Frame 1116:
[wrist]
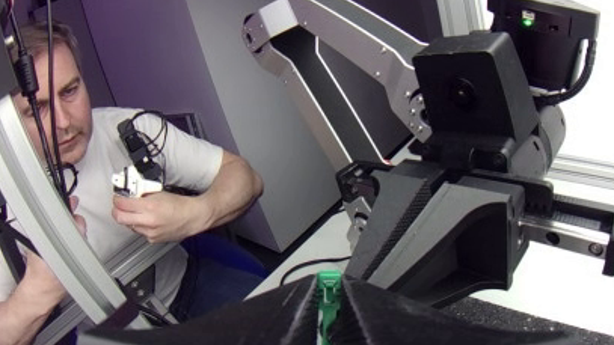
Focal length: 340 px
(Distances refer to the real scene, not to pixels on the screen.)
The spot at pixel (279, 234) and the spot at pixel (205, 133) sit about 0.59 meters from each other.
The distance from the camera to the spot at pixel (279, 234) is 1.64 meters.
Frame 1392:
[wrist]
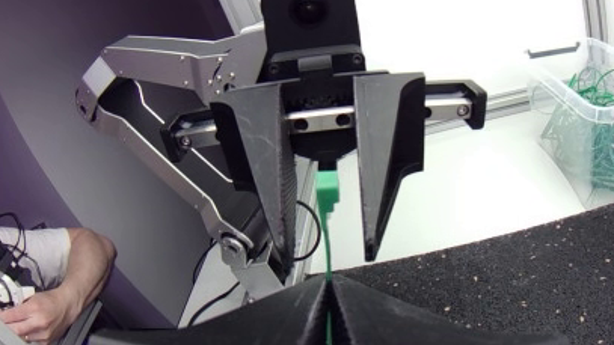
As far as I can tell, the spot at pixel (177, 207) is 1.68 meters from the camera.
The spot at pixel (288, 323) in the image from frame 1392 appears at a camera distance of 0.06 meters.
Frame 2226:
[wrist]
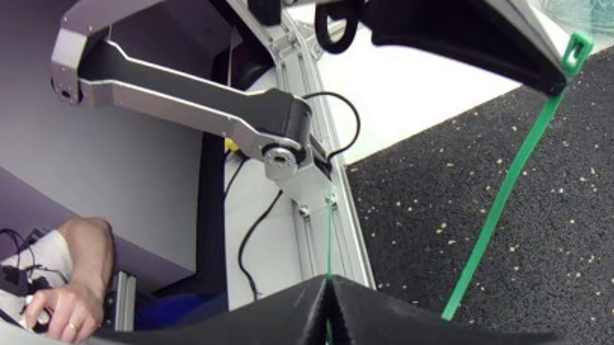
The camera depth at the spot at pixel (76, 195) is 1.09 meters.
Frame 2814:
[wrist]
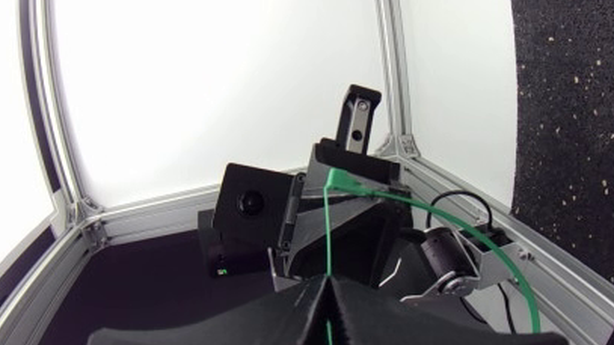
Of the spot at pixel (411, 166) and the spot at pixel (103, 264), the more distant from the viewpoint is the spot at pixel (103, 264).
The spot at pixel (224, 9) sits 0.63 meters from the camera.
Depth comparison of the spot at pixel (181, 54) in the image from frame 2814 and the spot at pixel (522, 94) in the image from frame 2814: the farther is the spot at pixel (181, 54) in the image from frame 2814.
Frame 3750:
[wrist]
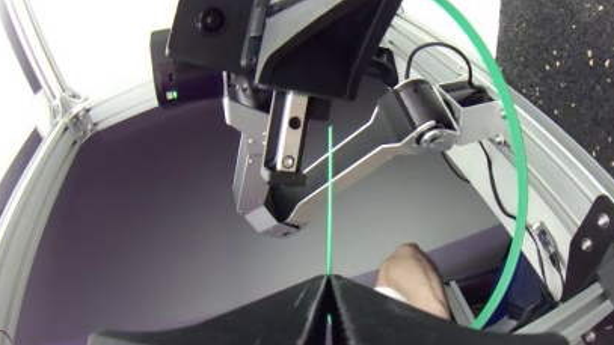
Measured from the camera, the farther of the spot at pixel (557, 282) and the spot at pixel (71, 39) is the spot at pixel (71, 39).
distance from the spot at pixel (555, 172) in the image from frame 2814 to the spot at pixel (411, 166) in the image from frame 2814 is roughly 0.37 meters
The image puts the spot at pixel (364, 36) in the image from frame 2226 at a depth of 0.67 meters.
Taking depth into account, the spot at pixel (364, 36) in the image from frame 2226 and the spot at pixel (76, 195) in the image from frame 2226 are 1.14 meters apart.
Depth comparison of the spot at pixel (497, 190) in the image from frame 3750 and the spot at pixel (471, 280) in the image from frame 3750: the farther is the spot at pixel (471, 280) in the image from frame 3750.
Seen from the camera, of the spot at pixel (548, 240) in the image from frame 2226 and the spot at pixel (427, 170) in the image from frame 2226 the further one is the spot at pixel (427, 170) in the image from frame 2226.
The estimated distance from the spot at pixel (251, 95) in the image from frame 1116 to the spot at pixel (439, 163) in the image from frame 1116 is 1.31 meters.
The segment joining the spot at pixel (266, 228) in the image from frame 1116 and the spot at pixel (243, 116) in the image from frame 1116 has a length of 0.55 meters.
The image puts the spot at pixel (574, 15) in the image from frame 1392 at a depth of 0.53 meters.
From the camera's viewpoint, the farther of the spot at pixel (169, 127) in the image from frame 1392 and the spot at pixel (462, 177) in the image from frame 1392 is the spot at pixel (462, 177) in the image from frame 1392.
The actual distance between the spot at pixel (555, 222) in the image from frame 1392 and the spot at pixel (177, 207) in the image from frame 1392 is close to 1.65 meters.
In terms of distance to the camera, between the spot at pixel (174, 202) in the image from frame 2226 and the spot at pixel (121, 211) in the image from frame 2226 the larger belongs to the spot at pixel (174, 202) in the image from frame 2226.
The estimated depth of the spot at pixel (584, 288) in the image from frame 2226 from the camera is 0.24 meters.
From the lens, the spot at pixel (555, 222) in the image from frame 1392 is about 0.37 meters away.
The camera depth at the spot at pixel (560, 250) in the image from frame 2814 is 0.31 meters.
